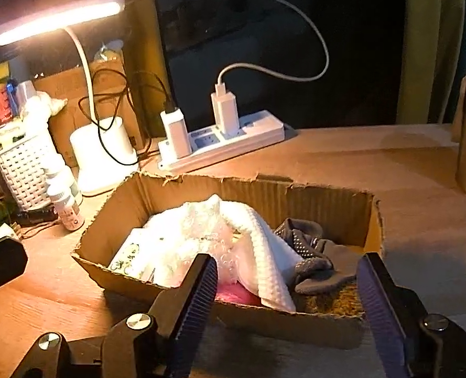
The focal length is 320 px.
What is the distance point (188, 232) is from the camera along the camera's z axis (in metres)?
0.26

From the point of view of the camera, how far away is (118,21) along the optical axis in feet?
1.61

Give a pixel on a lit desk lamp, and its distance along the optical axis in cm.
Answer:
[56,18], 26.1 cm

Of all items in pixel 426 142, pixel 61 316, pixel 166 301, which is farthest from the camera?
pixel 426 142

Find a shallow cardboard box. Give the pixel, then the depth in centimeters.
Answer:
[234, 194], 31.8 centimeters

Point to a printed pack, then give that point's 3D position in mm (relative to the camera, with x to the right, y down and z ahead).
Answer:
(129, 254), at (-102, 64, 300)

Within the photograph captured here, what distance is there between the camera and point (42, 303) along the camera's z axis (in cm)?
30.4

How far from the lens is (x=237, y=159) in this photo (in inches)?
18.53

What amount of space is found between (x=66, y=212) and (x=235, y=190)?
0.23 m

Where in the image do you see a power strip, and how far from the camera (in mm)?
[224,141], 465 mm

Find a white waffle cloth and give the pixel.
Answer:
(263, 251)

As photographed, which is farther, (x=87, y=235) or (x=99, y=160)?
(x=99, y=160)

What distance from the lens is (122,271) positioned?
11.21 inches

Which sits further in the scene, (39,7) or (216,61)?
(216,61)

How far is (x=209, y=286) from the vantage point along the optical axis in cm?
11.1

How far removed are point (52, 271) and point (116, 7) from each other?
0.31 m

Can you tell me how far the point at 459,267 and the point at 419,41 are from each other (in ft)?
2.36

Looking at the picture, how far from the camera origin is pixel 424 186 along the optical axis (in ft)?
1.15

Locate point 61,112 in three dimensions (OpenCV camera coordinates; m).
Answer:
(-0.289, -0.120, 0.469)

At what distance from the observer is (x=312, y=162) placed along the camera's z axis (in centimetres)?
43.5

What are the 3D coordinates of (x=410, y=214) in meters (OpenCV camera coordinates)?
(0.196, 0.031, 0.320)

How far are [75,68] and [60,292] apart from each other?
31.3 cm
